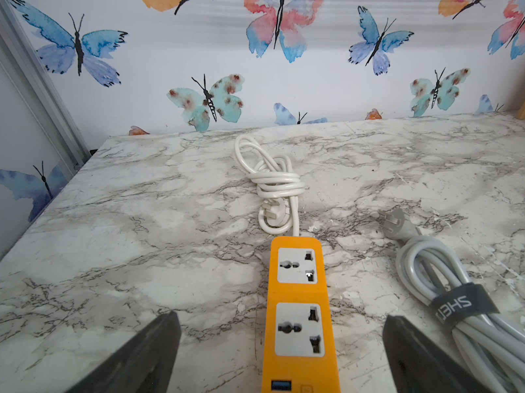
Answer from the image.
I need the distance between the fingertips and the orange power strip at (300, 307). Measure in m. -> Roughly 0.082 m
